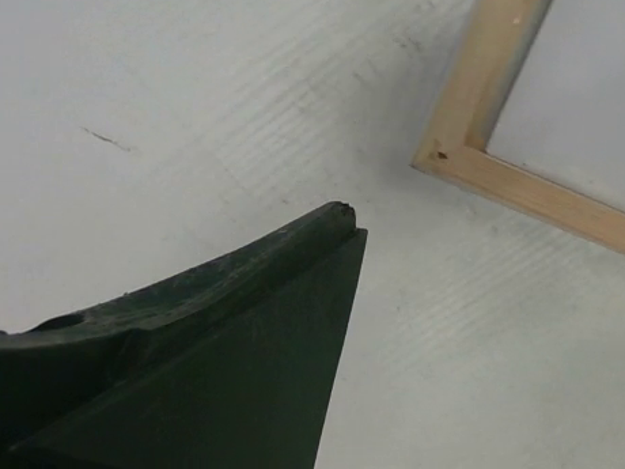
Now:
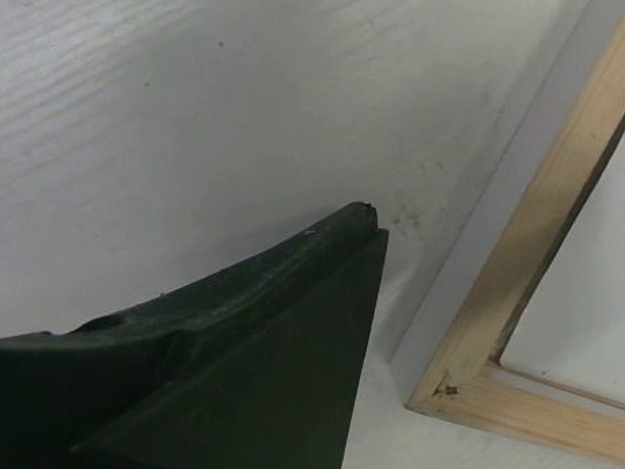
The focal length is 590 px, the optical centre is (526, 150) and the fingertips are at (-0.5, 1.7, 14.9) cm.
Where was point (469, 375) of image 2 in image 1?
[454, 146]
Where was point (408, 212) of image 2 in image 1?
[412, 40]
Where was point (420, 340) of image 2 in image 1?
[419, 118]
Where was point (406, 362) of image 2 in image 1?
[410, 134]
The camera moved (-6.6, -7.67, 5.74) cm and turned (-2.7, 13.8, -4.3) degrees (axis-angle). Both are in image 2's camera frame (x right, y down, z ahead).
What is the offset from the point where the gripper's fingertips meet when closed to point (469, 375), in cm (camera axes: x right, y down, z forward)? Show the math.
In image 1: (454, 146)
Lens distortion: small
Corrected for the turn = (454, 146) rotated by (2.7, -13.8, 4.3) degrees = (304, 106)
Parallax in y = 106 - 375 = -269 px
Pixels from centre = 106 - 150 = -44 px
Depth = (focal length * move down - pixels from centre * move ahead) / parallax = (590 * (-7.67) - (-44) * 5.74) / (-269) = (-4525.3 - (-252.56)) / (-269) = -4272.74 / (-269) = 15.9 cm
Right of the camera = (x - centre x) * depth / focal length = (469 - 526) * 15.9 / 590 = -1.5 cm
Down from the camera = (y - centre y) * depth / focal length = (375 - 150) * 15.9 / 590 = 6.1 cm
Offset = (right, down, depth) - fingertips = (-1.5, 6.1, 15.9) - (-0.5, 1.7, 14.9) = (-1.0, 4.4, 1.0) cm
Would closing now pinch that exact spot? no
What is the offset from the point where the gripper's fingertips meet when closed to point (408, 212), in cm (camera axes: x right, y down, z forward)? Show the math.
In image 1: (412, 40)
Lens distortion: small
Corrected for the turn = (412, 40) rotated by (2.7, -13.8, 4.3) degrees = (263, -14)
Parallax in y = -14 - 212 = -226 px
Pixels from centre = -14 - 150 = -164 px
Depth = (focal length * move down - pixels from centre * move ahead) / parallax = (590 * (-7.67) - (-164) * 5.74) / (-226) = (-4525.3 - (-941.36)) / (-226) = -3583.94 / (-226) = 15.9 cm
Right of the camera = (x - centre x) * depth / focal length = (408 - 526) * 15.9 / 590 = -3.2 cm
Down from the camera = (y - centre y) * depth / focal length = (212 - 150) * 15.9 / 590 = 1.7 cm
Offset = (right, down, depth) - fingertips = (-3.2, 1.7, 15.9) - (-0.5, 1.7, 14.9) = (-2.7, 0.0, 1.0) cm
Would closing now pinch that exact spot? maybe
